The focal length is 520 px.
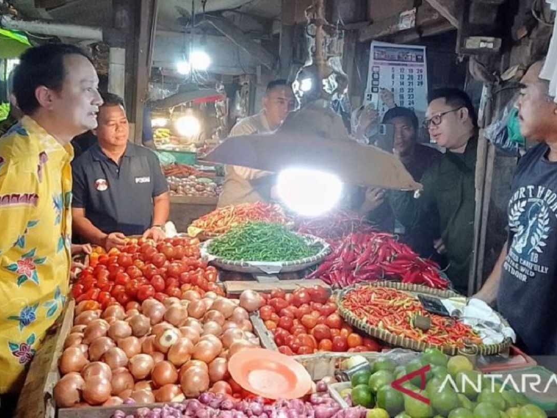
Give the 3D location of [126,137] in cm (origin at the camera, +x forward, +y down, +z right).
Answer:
(458, -64, -135)

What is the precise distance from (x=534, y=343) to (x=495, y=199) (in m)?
1.79

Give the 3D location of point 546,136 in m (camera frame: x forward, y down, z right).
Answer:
(2.66, -0.37, 1.38)

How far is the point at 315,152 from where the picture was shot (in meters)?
1.65

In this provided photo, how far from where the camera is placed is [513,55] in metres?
3.96

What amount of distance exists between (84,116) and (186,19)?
26.5ft

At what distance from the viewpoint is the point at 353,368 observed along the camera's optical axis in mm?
2356

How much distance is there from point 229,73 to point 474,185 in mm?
10980

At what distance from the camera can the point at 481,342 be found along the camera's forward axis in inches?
101

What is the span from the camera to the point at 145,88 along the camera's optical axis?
5816mm

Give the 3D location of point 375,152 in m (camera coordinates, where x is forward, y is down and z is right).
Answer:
(1.67, -0.18, 0.31)

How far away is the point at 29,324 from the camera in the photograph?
2556 millimetres

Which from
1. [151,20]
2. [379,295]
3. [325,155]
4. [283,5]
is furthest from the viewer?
[283,5]

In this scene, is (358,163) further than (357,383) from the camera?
No

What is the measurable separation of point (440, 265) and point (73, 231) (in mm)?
3231

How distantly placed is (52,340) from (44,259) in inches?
16.4

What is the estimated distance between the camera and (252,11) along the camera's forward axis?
10.4 meters

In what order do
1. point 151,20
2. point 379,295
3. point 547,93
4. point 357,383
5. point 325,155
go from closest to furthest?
point 325,155 < point 357,383 < point 547,93 < point 379,295 < point 151,20

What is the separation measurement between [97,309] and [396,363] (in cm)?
177

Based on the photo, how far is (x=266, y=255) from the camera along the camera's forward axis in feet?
12.6

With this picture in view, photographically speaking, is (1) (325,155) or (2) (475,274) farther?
(2) (475,274)

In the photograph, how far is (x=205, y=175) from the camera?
919 centimetres

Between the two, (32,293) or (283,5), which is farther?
(283,5)
